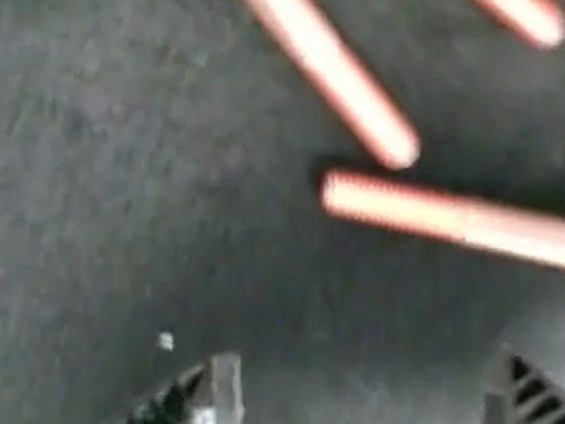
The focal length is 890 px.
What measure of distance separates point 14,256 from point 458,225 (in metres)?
0.090

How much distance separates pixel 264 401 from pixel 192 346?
2.1cm

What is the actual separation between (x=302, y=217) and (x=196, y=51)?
38mm

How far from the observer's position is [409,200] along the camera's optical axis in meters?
0.175

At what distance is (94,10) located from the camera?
0.165m

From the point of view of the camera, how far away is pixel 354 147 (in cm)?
17.4

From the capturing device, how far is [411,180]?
178 mm

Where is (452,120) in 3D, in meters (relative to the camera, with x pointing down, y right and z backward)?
(-0.018, 0.033, -0.173)

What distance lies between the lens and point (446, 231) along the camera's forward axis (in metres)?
0.178

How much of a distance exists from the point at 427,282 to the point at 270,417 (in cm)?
4.6

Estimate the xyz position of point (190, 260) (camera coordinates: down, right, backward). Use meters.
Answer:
(0.010, -0.019, -0.181)

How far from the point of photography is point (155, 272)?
182 millimetres

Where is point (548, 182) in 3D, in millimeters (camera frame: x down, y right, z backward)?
(-6, 54, -178)

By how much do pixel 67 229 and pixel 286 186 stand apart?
0.147 feet

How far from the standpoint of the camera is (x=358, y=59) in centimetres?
16.8

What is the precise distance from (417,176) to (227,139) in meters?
0.038

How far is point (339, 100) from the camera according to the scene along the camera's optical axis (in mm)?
168

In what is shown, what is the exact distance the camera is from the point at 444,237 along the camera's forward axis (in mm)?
180
